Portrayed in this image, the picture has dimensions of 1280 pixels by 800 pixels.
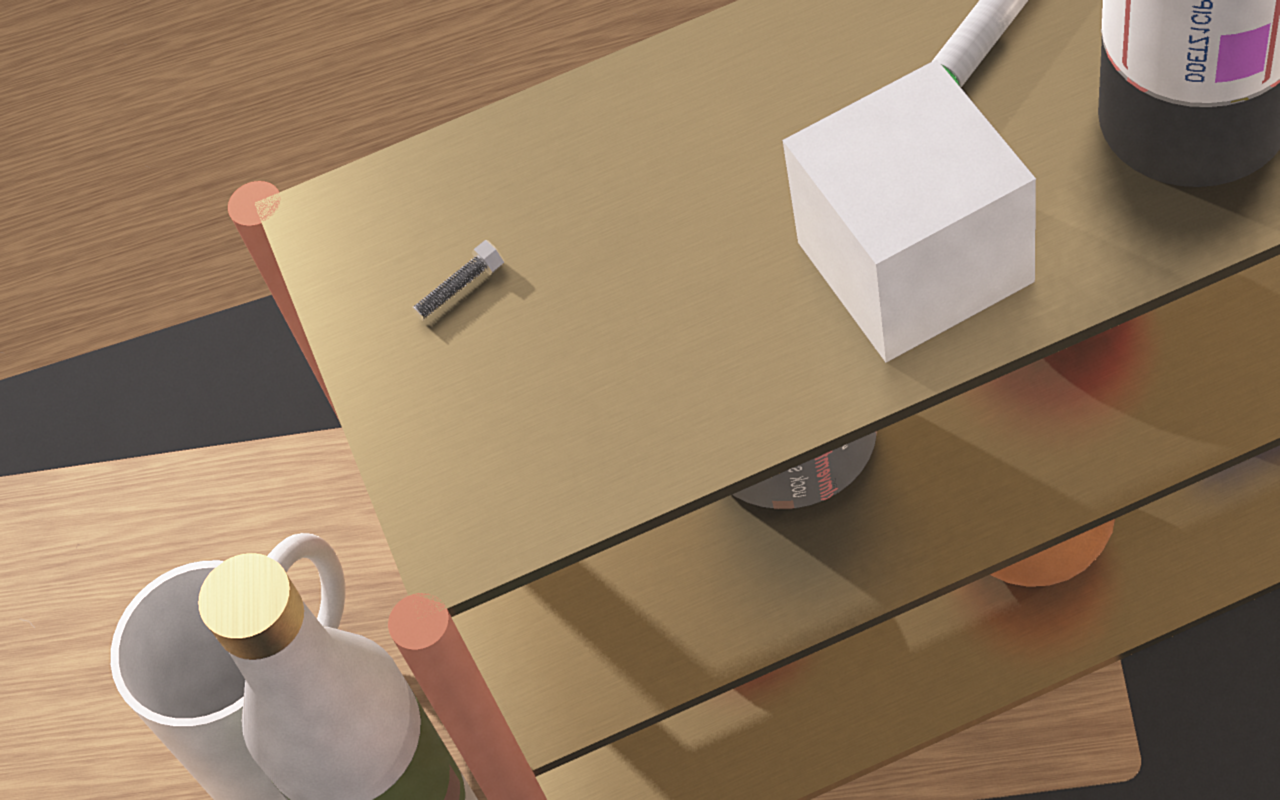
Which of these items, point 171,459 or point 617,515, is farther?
point 171,459

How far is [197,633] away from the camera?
878 mm

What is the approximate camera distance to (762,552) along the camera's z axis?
0.779 metres

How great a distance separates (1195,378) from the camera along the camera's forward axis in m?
0.788

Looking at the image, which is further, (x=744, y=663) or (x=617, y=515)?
(x=744, y=663)

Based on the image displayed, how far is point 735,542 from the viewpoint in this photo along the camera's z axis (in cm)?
78.2

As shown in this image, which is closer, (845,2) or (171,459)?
(845,2)

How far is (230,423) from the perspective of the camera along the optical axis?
39.75 inches

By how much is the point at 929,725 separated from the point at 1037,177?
27.7 cm

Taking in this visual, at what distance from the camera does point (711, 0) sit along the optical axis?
2.274 meters

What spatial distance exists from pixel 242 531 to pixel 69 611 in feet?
0.276

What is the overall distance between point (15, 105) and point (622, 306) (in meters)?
1.816

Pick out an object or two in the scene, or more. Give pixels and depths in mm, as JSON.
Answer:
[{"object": "bolt", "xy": [460, 279], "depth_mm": 690}]

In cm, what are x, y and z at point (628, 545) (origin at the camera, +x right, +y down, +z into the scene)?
(-0.4, 5.3, 78.8)

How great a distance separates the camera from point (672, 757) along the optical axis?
884mm

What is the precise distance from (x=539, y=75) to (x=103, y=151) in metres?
0.471

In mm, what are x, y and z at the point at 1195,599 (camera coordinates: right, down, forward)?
(227, 82, 885)

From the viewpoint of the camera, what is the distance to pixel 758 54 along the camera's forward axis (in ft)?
2.385
